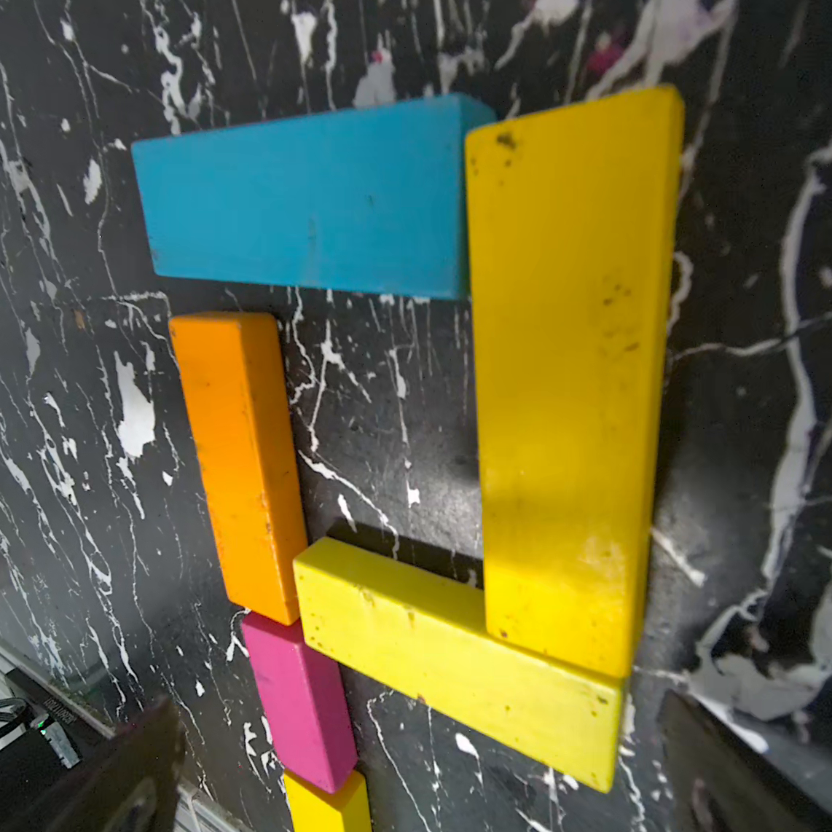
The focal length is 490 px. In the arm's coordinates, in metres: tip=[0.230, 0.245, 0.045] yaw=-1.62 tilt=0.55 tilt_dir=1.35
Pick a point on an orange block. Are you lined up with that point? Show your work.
Orange block: pixel (226, 344)
Going straight down, the gripper lands at: (478, 650)
Offset right in the image ≈ -0.073 m
Offset up in the image ≈ 0.058 m
Image right, in the arm's axes = (cos(yaw), sin(yaw)) = (cos(-1.62), sin(-1.62)) = (-0.049, -0.999)
Image up, in the arm's axes = (-sin(yaw), cos(yaw)) = (0.999, -0.049)
Move = offset right · image right + offset up · image up = -0.073 · (-0.049, -0.999) + 0.058 · (0.999, -0.049) = (0.062, 0.070) m
Goal = tip + move = (0.230, 0.245) + (0.062, 0.070) = (0.292, 0.315) m
Distance to move = √(0.062² + 0.070²) = 0.094 m
Lined up (within 0.02 m)? 0.094 ≥ 0.02, so no
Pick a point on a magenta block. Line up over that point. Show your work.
Magenta block: pixel (299, 678)
Going straight down, the gripper lands at: (478, 650)
Offset right in the image ≈ -0.062 m
Offset up in the image ≈ -0.041 m
Image right, in the arm's axes = (cos(yaw), sin(yaw)) = (cos(-1.62), sin(-1.62)) = (-0.049, -0.999)
Image up, in the arm's axes = (-sin(yaw), cos(yaw)) = (0.999, -0.049)
Move = offset right · image right + offset up · image up = -0.062 · (-0.049, -0.999) + (-0.041) · (0.999, -0.049) = (-0.038, 0.064) m
Goal = tip + move = (0.230, 0.245) + (-0.038, 0.064) = (0.192, 0.309) m
Distance to move = √((-0.038)² + 0.064²) = 0.074 m
Lined up already (within 0.02 m)? 0.074 ≥ 0.02, so no
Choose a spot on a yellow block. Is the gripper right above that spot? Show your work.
Yellow block: pixel (575, 171)
Going straight down, the gripper lands at: (478, 650)
Offset right in the image ≈ 0.014 m
Offset up in the image ≈ 0.091 m
Image right, in the arm's axes = (cos(yaw), sin(yaw)) = (cos(-1.62), sin(-1.62)) = (-0.049, -0.999)
Image up, in the arm's axes = (-sin(yaw), cos(yaw)) = (0.999, -0.049)
Move = offset right · image right + offset up · image up = 0.014 · (-0.049, -0.999) + 0.091 · (0.999, -0.049) = (0.090, -0.018) m
Goal = tip + move = (0.230, 0.245) + (0.090, -0.018) = (0.320, 0.227) m
Distance to move = √(0.090² + (-0.018)²) = 0.092 m
Lined up (within 0.02 m)? 0.092 ≥ 0.02, so no
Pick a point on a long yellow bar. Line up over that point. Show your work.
Long yellow bar: pixel (328, 817)
Going straight down, the gripper lands at: (478, 650)
Offset right in the image ≈ -0.057 m
Offset up in the image ≈ -0.101 m
Image right, in the arm's axes = (cos(yaw), sin(yaw)) = (cos(-1.62), sin(-1.62)) = (-0.049, -0.999)
Image up, in the arm's axes = (-sin(yaw), cos(yaw)) = (0.999, -0.049)
Move = offset right · image right + offset up · image up = -0.057 · (-0.049, -0.999) + (-0.101) · (0.999, -0.049) = (-0.098, 0.062) m
Goal = tip + move = (0.230, 0.245) + (-0.098, 0.062) = (0.132, 0.307) m
Distance to move = √((-0.098)² + 0.062²) = 0.116 m
Lined up already (within 0.02 m)? 0.116 ≥ 0.02, so no
